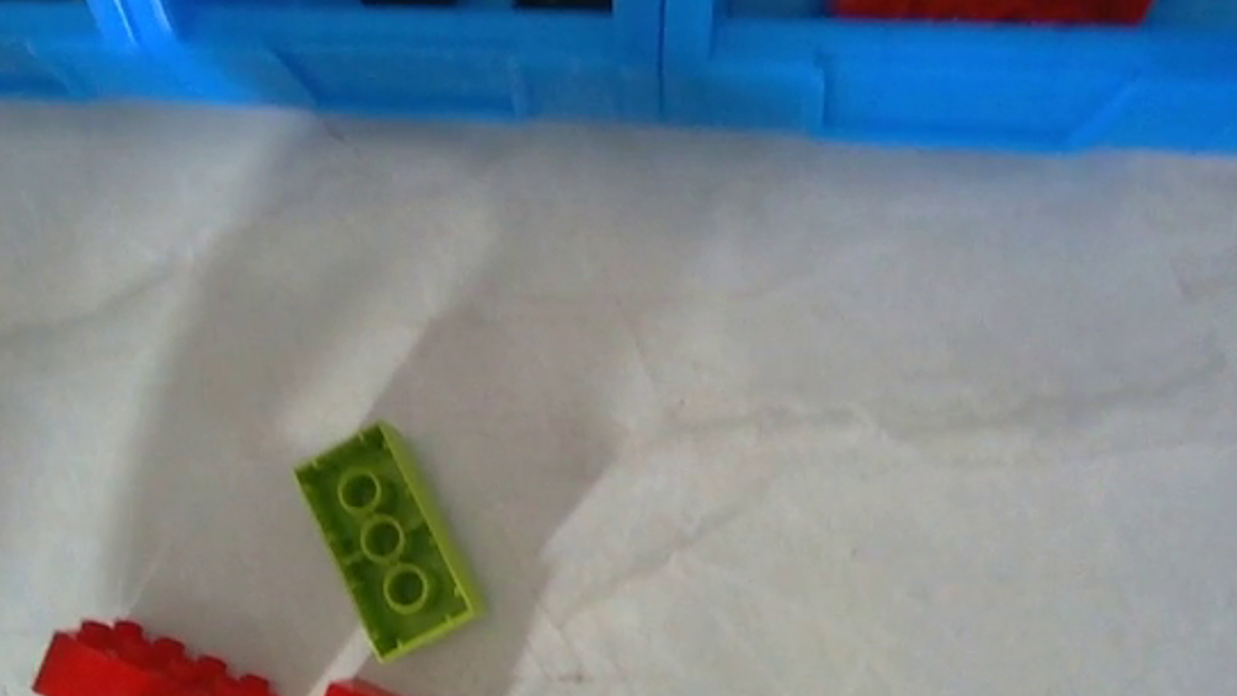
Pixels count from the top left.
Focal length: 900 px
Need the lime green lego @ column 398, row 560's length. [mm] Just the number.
65
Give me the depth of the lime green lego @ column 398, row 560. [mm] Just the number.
262
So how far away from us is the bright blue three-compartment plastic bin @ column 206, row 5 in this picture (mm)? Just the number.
262
